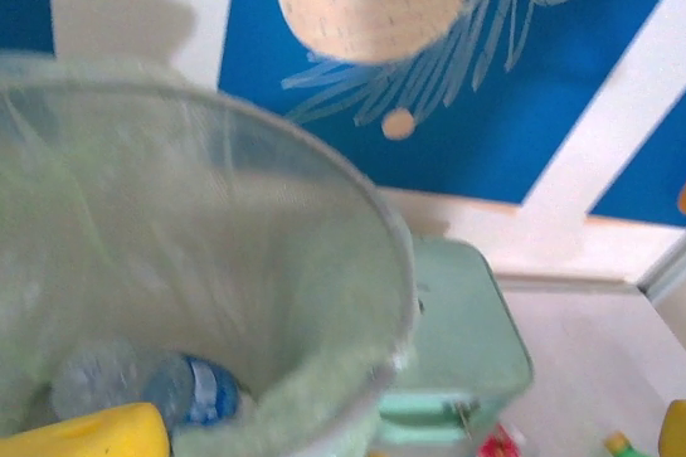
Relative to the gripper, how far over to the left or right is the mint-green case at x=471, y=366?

About 2.5 inches right, I think.

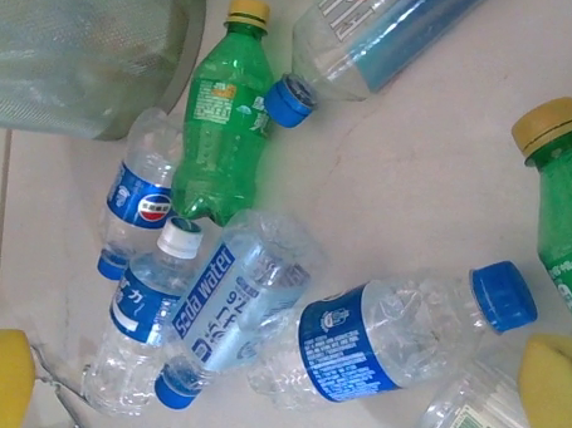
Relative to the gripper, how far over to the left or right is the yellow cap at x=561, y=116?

About 4.8 inches right, I think.

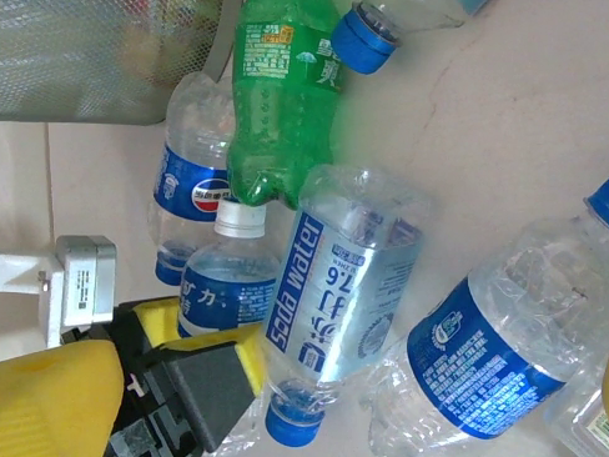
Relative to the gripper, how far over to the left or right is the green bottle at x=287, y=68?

About 1.5 inches left, I think.

